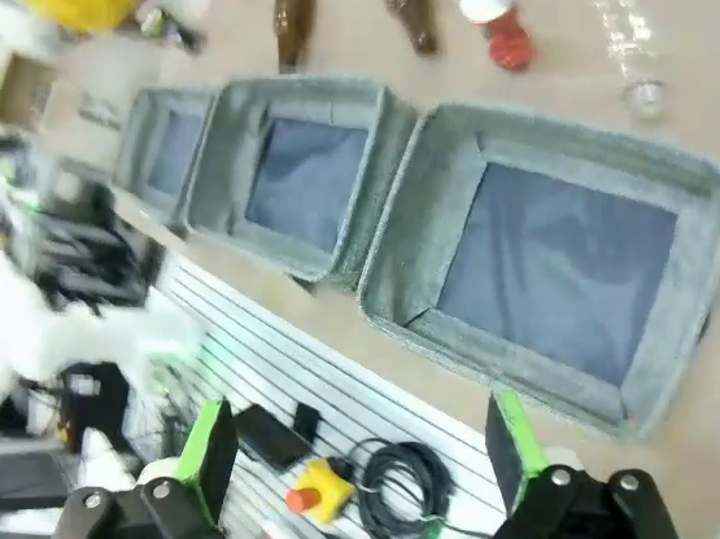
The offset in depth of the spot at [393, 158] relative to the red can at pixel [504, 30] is 3 in.
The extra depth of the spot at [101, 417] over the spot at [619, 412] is 59 in.
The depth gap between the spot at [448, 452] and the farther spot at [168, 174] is 10 in.
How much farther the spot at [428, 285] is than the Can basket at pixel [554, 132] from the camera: 4 in.
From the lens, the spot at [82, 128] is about 95 in away.
